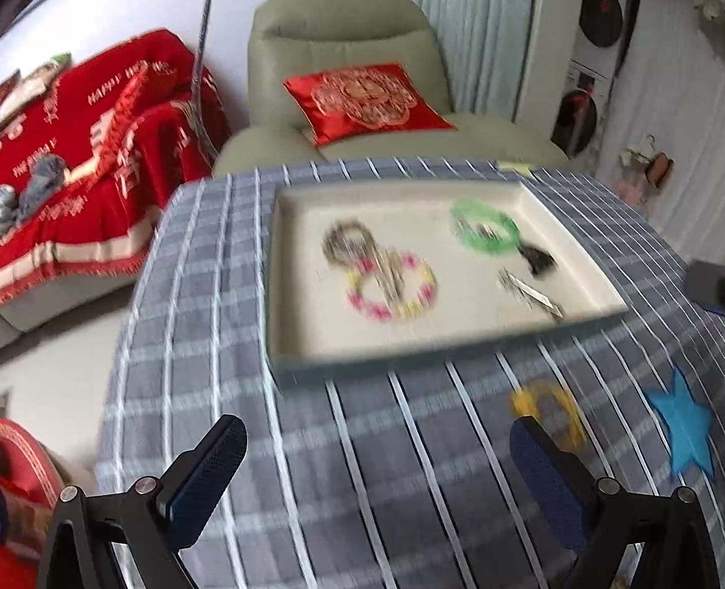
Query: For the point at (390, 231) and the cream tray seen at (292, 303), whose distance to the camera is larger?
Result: The point at (390, 231).
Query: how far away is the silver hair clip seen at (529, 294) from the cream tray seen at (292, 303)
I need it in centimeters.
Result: About 19.4 centimetres.
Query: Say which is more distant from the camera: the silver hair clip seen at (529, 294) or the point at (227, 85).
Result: The point at (227, 85).
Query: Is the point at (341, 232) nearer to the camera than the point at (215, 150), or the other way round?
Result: The point at (341, 232).
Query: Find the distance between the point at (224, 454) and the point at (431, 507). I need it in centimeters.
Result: About 11.6 centimetres.
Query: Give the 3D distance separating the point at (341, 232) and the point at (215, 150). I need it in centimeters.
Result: About 65.0 centimetres.
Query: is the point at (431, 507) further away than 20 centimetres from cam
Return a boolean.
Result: False
